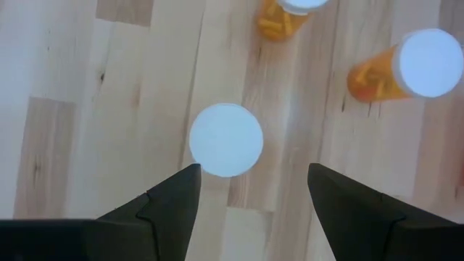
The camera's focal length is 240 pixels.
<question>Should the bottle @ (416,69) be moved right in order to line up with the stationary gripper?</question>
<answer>Nope</answer>
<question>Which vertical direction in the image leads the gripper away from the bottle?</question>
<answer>down</answer>
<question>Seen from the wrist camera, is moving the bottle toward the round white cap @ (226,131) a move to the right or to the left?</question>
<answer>left</answer>
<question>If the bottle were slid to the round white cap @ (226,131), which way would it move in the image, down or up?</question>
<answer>down</answer>
